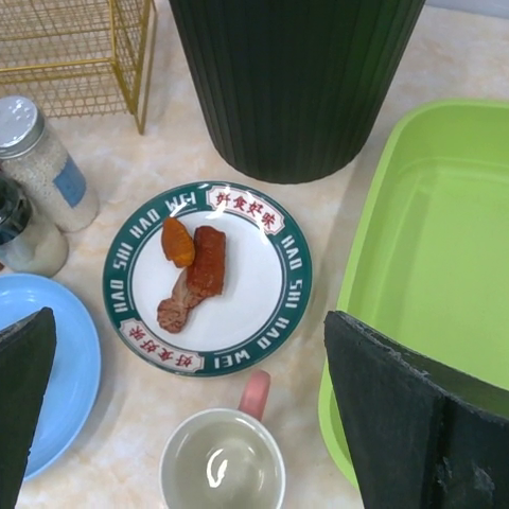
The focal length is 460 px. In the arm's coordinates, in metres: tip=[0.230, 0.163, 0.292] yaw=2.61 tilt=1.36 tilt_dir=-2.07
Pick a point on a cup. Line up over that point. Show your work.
Cup: at (224, 461)
Where the gripper would land: (230, 412)
Error right in the image ≈ -0.011 m
Error up in the image ≈ -0.026 m
Image right, in the arm's axes = (cos(yaw), sin(yaw)) = (cos(2.61), sin(2.61)) = (-0.862, 0.507)
Image up, in the arm's axes = (-sin(yaw), cos(yaw)) = (-0.507, -0.862)
Move = error right × image right + error up × image up = -0.011 × (-0.862, 0.507) + (-0.026) × (-0.507, -0.862) = (0.023, 0.017) m
Target = tip + move = (0.230, 0.163) + (0.023, 0.017) = (0.253, 0.180) m
Length of the move = √(0.023² + 0.017²) = 0.029 m
Lined up already (within 0.02 m)? 0.029 ≥ 0.02, so no
